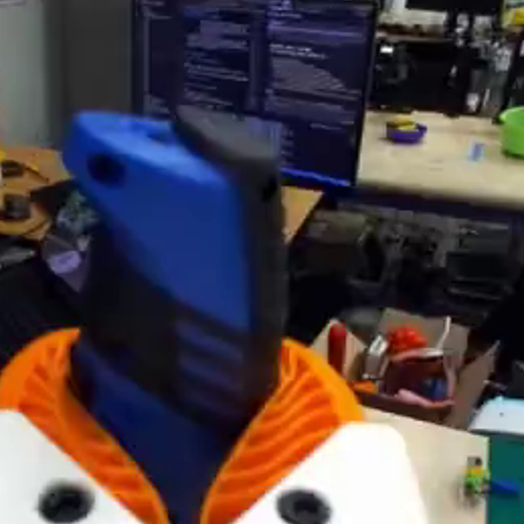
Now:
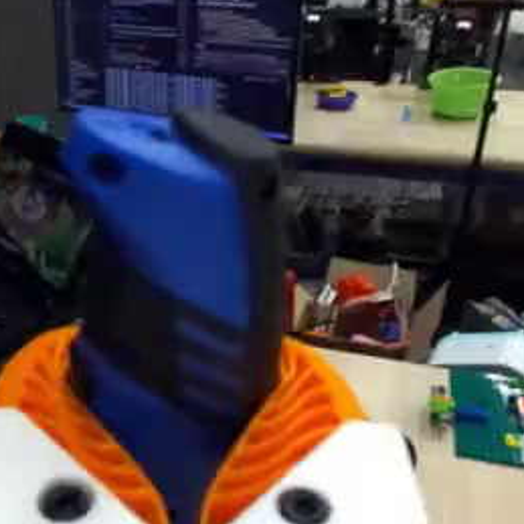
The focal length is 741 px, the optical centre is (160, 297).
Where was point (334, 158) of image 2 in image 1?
[398, 194]
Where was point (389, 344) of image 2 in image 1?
[433, 403]
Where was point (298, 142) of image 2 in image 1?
[361, 178]
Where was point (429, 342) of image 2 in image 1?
[474, 404]
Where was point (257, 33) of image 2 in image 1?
[326, 83]
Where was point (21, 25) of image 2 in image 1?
[99, 42]
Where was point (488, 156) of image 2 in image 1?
out of view
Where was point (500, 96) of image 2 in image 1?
out of view
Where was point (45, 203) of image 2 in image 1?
hidden
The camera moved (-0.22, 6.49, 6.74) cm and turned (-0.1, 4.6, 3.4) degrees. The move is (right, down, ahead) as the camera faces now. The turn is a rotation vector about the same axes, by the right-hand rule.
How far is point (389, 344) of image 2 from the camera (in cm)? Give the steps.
Same point in image 1: (433, 403)
Lens distortion: small
With the camera's turn undone = (433, 403) rotated by (0.1, -4.6, -3.4) degrees = (373, 385)
Disparity in y = 385 − 344 = 41 px
Pixels from centre = 385 − 297 = 88 px
Depth = (focal length × move down − pixels from centre × move ahead) ÷ disparity = (741 × 6.49 − 88 × 6.74) ÷ 41 = (4809.09 − 593.12) ÷ 41 = 4215.97 ÷ 41 = 102.8 cm
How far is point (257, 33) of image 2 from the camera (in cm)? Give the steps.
Same point in image 1: (326, 83)
Lens distortion: small
With the camera's turn undone = (326, 83) rotated by (0.1, -4.6, -3.4) degrees = (252, 77)
Disparity in y = 77 − 33 = 44 px
Pixels from centre = 77 − 297 = -220 px
Depth = (focal length × move down − pixels from centre × move ahead) ÷ disparity = (741 × 6.49 − (-220) × 6.74) ÷ 44 = (4809.09 − (-1482.8)) ÷ 44 = 6291.89 ÷ 44 = 143.0 cm
